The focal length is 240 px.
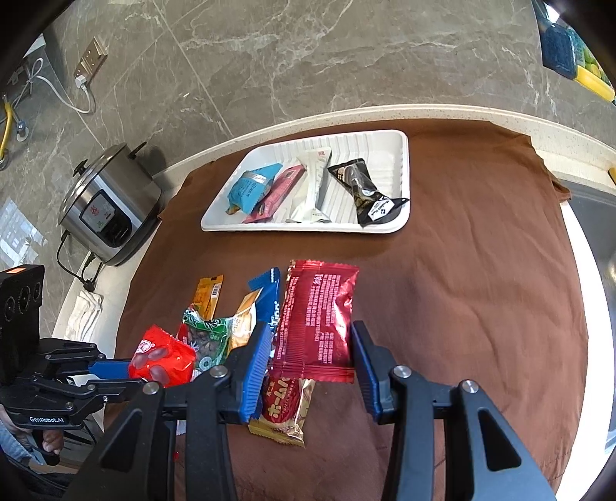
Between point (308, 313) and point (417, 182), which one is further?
point (417, 182)

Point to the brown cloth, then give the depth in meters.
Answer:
(462, 308), 0.166 meters

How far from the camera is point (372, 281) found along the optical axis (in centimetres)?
21.0

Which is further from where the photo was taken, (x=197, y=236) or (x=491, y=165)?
(x=197, y=236)

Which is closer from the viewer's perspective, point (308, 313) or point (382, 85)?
point (308, 313)

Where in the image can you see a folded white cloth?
(85, 312)

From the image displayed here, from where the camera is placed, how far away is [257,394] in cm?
8.4

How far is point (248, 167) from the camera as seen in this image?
0.38 meters

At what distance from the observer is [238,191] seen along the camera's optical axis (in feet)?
0.97

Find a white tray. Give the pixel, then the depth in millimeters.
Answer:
(402, 174), 235 millimeters

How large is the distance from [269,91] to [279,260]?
0.30 meters

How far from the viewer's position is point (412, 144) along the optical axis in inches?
11.81

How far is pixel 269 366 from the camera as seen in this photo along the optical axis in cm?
10.8

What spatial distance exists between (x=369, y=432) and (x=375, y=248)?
0.553ft

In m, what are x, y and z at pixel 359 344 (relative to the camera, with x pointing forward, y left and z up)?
(0.101, -0.023, -0.035)

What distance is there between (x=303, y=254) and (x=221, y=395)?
0.20 m

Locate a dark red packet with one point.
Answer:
(318, 324)

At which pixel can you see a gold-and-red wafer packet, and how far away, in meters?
[285, 409], 0.152 meters

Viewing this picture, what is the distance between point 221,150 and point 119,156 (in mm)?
235

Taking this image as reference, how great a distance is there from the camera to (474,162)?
0.25 meters

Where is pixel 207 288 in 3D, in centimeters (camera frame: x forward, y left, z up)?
(27.4, 12.5, -2.7)

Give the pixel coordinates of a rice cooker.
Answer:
(106, 208)

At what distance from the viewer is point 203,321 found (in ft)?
0.71
